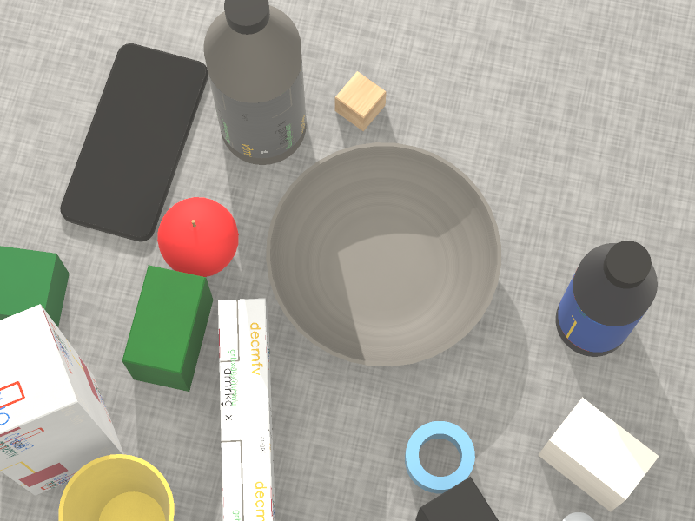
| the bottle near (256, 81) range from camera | 40.1 inches |
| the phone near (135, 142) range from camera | 45.6 inches |
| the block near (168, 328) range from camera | 41.6 inches |
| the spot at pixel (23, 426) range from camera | 35.4 inches |
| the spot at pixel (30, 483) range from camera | 41.0 inches |
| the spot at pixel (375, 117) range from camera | 46.2 inches |
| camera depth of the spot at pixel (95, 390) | 42.3 inches |
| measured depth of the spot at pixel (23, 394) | 35.4 inches |
